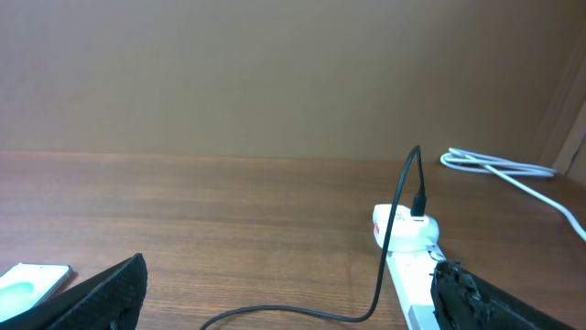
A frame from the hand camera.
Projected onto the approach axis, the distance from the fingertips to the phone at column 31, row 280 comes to 162 millimetres.
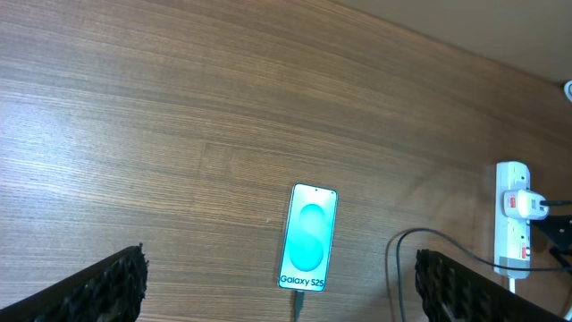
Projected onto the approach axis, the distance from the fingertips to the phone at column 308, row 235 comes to 255 millimetres.
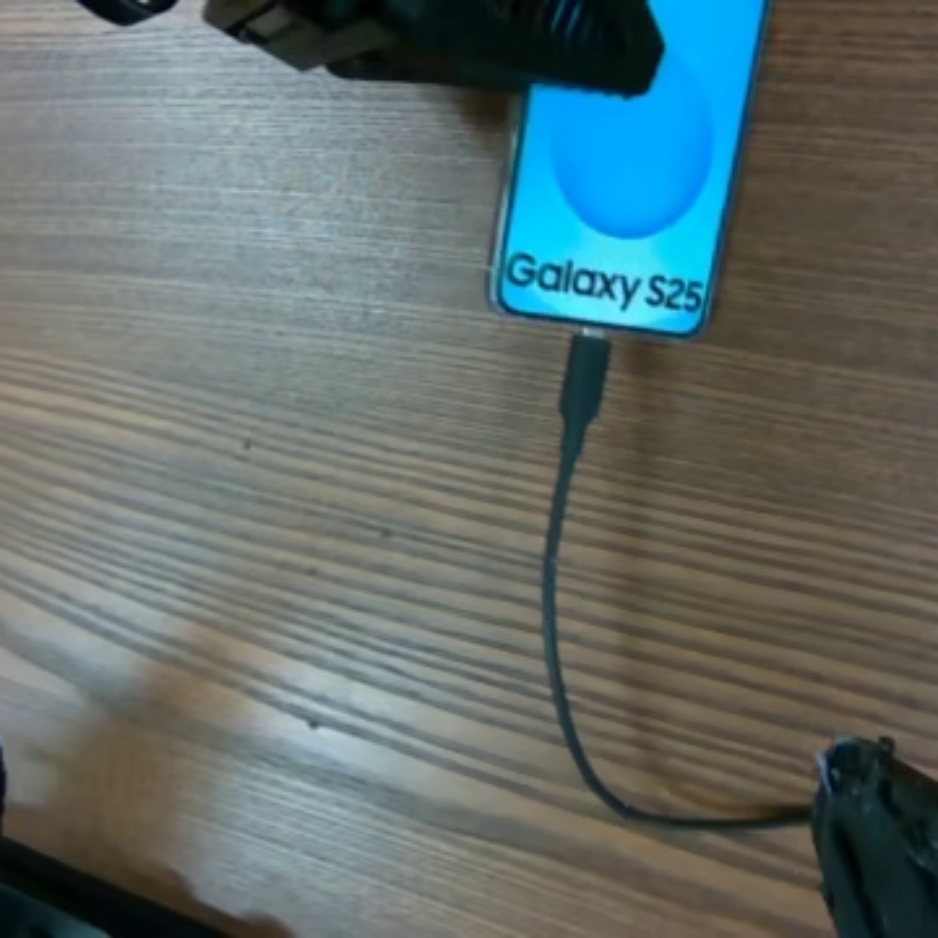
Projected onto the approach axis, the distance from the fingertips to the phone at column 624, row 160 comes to 173 millimetres.
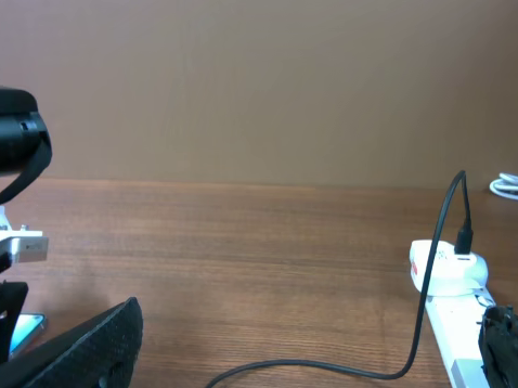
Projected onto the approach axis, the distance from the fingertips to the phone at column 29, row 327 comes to 164 millimetres.
